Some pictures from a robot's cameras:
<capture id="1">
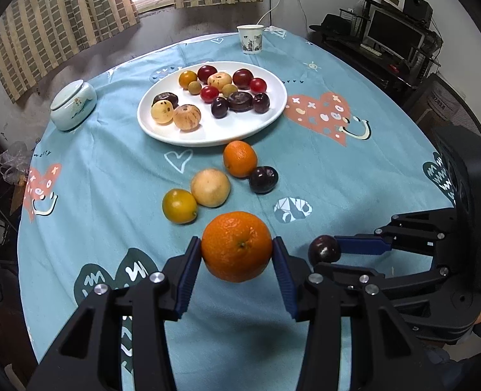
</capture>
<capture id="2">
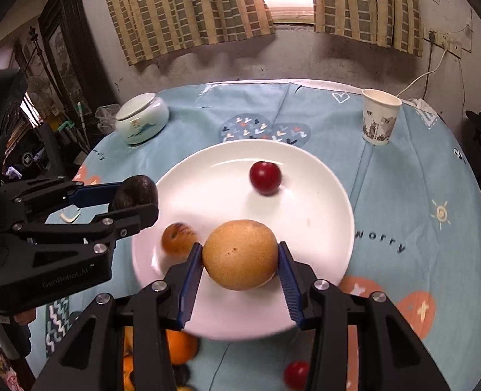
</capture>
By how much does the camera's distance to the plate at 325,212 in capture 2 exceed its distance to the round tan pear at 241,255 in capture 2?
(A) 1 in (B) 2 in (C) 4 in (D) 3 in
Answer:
(C) 4 in
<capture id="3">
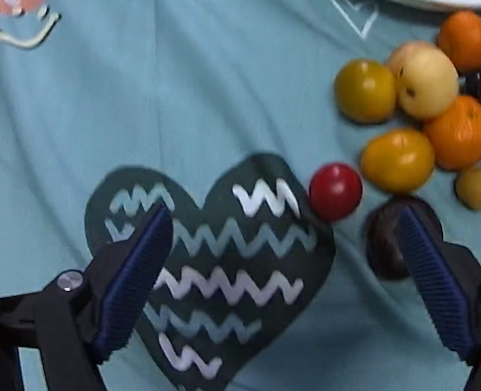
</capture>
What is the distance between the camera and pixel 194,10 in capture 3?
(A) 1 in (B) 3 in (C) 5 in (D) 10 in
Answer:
(D) 10 in
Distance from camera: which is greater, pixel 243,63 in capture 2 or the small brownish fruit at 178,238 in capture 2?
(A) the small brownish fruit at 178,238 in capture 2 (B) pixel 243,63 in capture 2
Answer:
(B) pixel 243,63 in capture 2
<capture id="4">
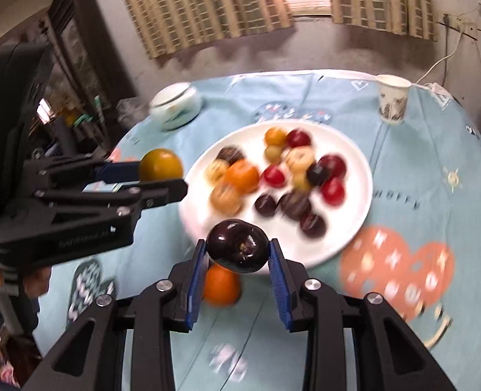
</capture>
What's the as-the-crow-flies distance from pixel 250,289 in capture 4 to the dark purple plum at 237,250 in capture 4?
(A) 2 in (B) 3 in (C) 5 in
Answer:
(C) 5 in
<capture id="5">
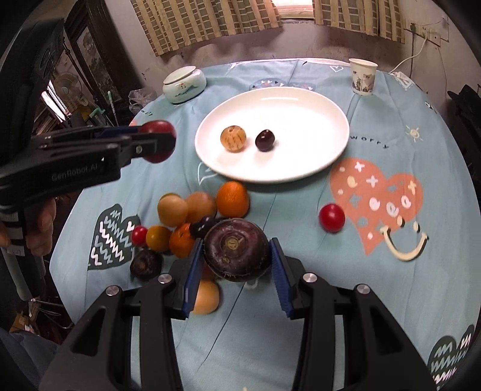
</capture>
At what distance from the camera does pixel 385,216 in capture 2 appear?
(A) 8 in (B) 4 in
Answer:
(A) 8 in
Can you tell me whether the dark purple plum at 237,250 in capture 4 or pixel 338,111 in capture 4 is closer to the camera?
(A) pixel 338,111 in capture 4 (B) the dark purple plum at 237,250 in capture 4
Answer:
(B) the dark purple plum at 237,250 in capture 4
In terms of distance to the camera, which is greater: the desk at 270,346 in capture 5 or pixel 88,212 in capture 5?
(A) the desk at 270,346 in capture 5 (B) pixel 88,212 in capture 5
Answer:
(B) pixel 88,212 in capture 5
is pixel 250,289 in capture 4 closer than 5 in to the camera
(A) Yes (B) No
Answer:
(B) No
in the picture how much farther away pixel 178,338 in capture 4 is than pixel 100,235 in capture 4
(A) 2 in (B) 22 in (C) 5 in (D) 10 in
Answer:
(C) 5 in
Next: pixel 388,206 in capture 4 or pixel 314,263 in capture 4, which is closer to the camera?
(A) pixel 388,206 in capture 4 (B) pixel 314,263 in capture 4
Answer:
(B) pixel 314,263 in capture 4
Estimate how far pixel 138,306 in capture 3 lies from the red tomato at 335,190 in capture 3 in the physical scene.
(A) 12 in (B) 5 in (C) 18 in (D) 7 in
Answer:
(B) 5 in
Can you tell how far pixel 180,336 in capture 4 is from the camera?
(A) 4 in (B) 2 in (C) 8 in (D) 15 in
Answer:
(C) 8 in
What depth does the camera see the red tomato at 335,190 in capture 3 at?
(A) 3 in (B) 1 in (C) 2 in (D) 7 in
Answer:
(D) 7 in
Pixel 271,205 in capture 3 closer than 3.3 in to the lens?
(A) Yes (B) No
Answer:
(B) No
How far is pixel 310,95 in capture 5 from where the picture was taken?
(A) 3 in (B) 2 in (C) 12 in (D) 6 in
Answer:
(C) 12 in
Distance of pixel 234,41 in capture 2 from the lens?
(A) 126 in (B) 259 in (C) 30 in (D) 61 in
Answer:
(C) 30 in
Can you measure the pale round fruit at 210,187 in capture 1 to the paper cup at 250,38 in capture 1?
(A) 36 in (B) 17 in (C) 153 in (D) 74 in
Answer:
(B) 17 in
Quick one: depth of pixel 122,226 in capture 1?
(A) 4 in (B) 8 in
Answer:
(B) 8 in
